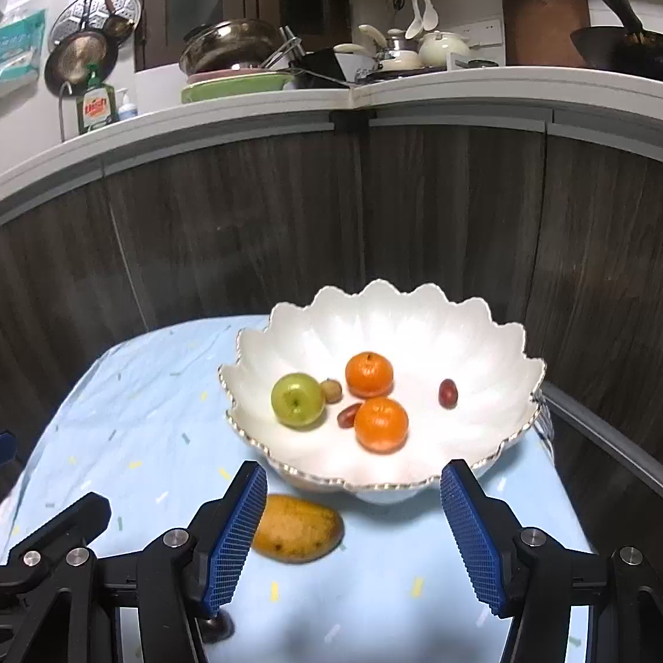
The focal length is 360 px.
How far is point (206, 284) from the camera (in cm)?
57.0
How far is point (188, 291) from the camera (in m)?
0.558
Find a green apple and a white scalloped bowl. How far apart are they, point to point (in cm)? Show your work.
Green apple: pixel (297, 400), depth ≈ 30.6 cm
White scalloped bowl: pixel (488, 344), depth ≈ 35.4 cm
Offset in the image plane ≈ 19.5 cm
Depth offset = 35.4 − 30.6 = 4.8 cm
Distance = √(offset in the image plane² + depth offset²) = √(19.5² + 4.8²) = 20.1 cm
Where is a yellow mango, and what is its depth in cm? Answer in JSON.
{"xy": [302, 529], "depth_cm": 22.2}
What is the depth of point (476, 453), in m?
0.266
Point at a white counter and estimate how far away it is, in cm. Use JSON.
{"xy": [406, 97], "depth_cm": 40.2}
